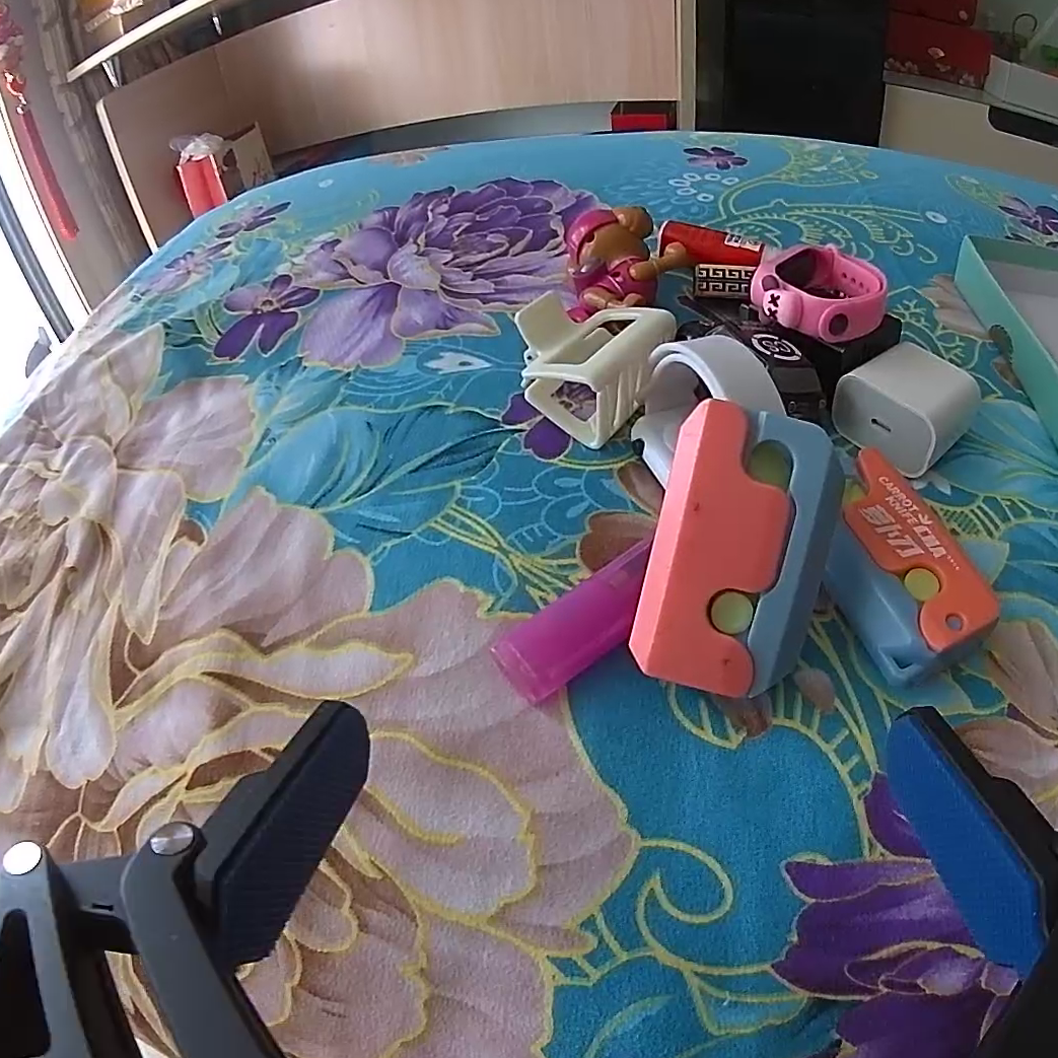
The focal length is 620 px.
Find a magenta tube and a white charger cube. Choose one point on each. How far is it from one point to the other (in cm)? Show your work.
Magenta tube: at (577, 627), depth ≈ 16.1 cm
White charger cube: at (907, 409), depth ≈ 19.0 cm
Offset in the image plane ≈ 12.5 cm
Depth offset = 19.0 - 16.1 = 2.9 cm
Straight-line distance = √(offset in the image plane² + depth offset²) = √(12.5² + 2.9²) = 12.8 cm
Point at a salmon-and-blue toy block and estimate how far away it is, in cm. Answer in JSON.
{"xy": [739, 546], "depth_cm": 14.7}
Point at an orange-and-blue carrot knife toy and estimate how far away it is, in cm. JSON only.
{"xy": [912, 566], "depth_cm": 15.7}
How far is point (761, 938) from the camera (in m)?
0.12
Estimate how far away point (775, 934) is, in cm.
11.7
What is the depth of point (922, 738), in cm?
9.4
